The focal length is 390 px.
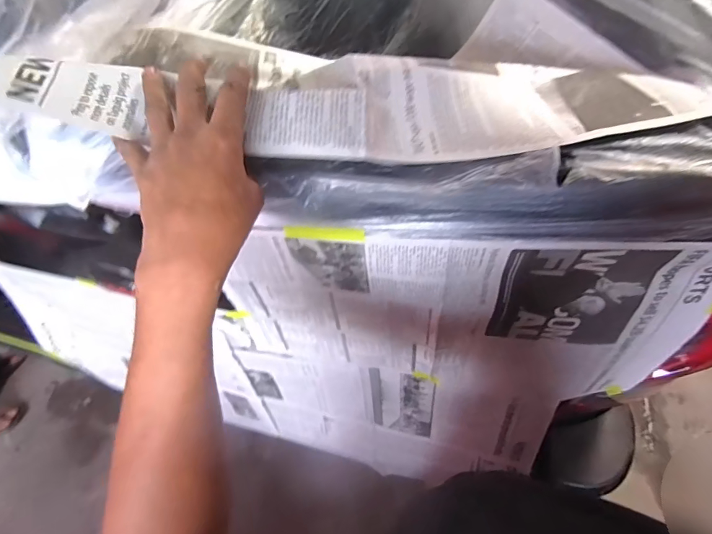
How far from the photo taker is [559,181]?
0.298 meters

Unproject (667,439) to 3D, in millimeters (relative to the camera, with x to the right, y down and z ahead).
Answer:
(1035, 573, 1334)

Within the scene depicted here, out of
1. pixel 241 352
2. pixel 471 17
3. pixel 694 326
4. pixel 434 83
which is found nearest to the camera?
pixel 434 83

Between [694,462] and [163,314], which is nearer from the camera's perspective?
[163,314]

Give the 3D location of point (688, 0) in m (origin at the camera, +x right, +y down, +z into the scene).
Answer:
(0.301, -0.242, 0.344)

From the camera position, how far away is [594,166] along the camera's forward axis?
29.9cm

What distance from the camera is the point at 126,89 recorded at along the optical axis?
1.016 ft

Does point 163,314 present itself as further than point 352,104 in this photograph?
No

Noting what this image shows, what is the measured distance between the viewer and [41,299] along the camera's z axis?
0.862m

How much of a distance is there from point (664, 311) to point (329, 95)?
0.414 m

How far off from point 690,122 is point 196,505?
46.4cm

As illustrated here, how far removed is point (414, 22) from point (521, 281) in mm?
407

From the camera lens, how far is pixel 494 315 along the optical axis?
1.459 ft

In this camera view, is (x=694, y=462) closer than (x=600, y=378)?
No

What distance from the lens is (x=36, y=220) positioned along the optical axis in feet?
1.653

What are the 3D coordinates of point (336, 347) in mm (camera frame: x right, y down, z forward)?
(-30, 120, 595)

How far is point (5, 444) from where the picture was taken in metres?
1.489

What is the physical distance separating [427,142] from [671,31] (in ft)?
0.822

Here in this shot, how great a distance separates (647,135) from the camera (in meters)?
0.304

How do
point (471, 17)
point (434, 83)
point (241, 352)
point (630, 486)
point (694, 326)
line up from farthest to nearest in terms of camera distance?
point (630, 486)
point (241, 352)
point (471, 17)
point (694, 326)
point (434, 83)

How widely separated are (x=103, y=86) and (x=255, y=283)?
267mm

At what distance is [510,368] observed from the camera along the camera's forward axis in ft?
1.758

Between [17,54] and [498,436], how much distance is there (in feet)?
2.599
